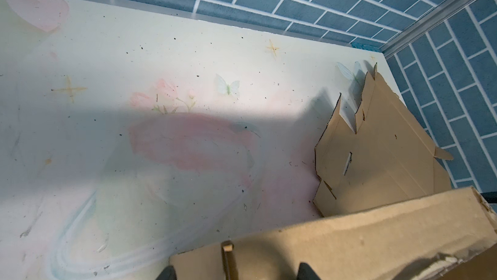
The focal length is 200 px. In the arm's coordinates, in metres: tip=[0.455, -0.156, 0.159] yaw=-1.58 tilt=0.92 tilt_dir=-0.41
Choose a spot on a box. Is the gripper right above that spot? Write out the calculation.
Box: at (410, 234)
Going straight down, the gripper lands at: (232, 273)
Offset right in the image ≈ 0.136 m
Offset up in the image ≈ 0.015 m
Image right, in the arm's axes = (cos(yaw), sin(yaw)) = (cos(-1.58), sin(-1.58)) = (-0.009, -1.000)
Image up, in the arm's axes = (-sin(yaw), cos(yaw)) = (1.000, -0.009)
Move = offset right × image right + offset up × image up = 0.136 × (-0.009, -1.000) + 0.015 × (1.000, -0.009) = (0.014, -0.136) m
Goal = tip + move = (0.455, -0.156) + (0.014, -0.136) = (0.469, -0.292) m
Distance to move = √(0.014² + (-0.136)²) = 0.137 m
Lined up (within 0.02 m)? 0.137 ≥ 0.02, so no
